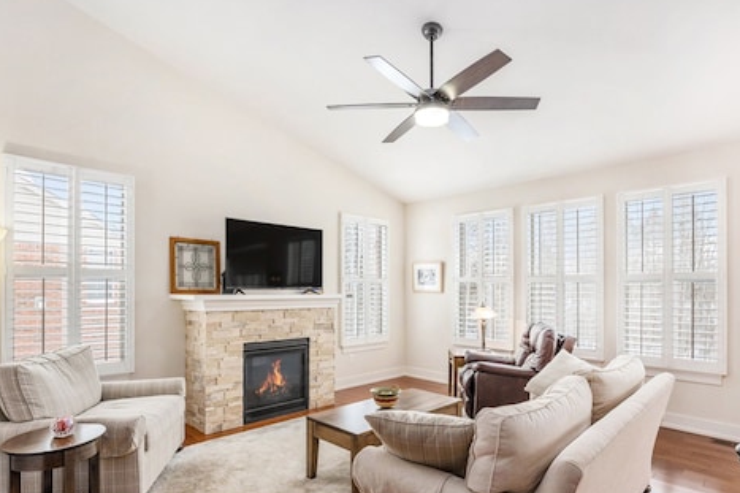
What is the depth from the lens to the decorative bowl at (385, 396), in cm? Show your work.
Edges: (370, 392), (400, 392)
Actual size across the view ≈ 22.8 cm
Apparent size = 400 - 370 = 30 px
Focal length ≈ 450 px
Depth = focal length × actual size / apparent size = 450 × 22.8 / 30 = 342.0 cm
